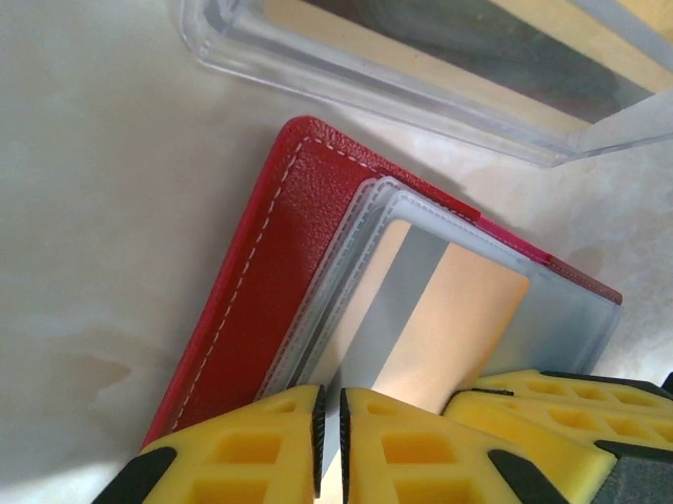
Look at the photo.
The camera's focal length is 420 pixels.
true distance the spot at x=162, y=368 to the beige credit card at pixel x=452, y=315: 6.8 centimeters.
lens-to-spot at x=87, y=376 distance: 7.7 centimeters.
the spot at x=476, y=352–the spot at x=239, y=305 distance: 6.9 centimeters.
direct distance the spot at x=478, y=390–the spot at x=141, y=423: 8.8 centimeters.
